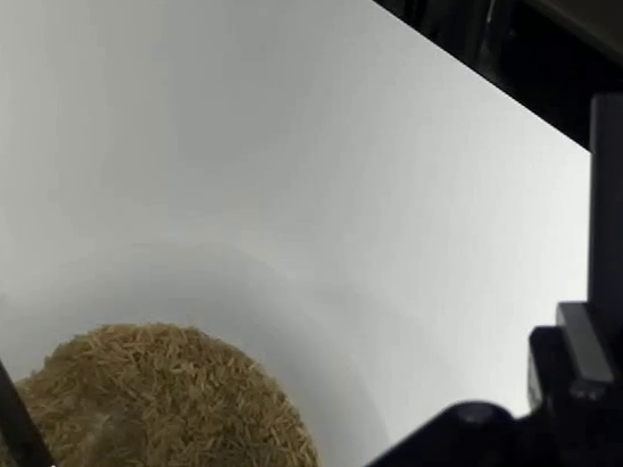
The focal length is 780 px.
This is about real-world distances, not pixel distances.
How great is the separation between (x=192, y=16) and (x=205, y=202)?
11.7 centimetres

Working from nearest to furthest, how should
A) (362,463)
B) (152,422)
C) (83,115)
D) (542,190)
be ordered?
(362,463), (152,422), (542,190), (83,115)

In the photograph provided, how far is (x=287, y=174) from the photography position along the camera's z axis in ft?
1.424

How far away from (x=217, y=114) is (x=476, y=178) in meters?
0.147

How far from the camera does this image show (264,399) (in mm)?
373

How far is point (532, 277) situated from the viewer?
0.404m

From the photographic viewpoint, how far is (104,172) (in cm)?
44.0

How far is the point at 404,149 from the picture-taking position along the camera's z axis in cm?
43.6

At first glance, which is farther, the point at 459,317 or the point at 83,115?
the point at 83,115

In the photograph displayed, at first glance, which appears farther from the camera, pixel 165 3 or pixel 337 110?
pixel 165 3

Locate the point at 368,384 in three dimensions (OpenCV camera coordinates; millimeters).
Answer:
(29, 76, 389)

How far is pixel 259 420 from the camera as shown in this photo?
1.212 ft

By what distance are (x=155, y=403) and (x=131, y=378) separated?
0.053ft

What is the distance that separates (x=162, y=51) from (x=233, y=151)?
74mm

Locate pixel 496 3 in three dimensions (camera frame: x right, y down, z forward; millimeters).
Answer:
(158, -197, 657)

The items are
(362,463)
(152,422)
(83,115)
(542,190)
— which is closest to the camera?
(362,463)

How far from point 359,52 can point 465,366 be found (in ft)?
0.635

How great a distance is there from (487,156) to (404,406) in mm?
149

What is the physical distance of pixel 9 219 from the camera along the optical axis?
43.2 centimetres

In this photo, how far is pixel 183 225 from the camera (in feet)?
1.397

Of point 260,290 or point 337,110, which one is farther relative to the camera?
point 337,110

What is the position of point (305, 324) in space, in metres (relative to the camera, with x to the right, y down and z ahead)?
(-0.002, 0.043, 0.376)

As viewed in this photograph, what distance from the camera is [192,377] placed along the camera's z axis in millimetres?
379
